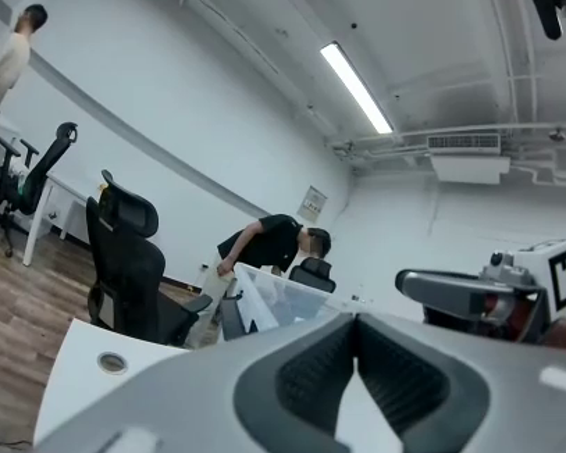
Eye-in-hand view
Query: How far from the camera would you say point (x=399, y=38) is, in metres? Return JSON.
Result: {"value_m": 1.446}
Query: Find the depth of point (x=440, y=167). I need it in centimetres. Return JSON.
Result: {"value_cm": 214.0}
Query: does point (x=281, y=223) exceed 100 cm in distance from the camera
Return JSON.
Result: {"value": true}
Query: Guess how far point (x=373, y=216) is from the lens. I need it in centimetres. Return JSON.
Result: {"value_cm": 331.2}
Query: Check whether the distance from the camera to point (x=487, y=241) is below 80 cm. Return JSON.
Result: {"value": false}
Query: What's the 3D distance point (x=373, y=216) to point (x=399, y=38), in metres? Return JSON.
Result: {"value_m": 2.643}
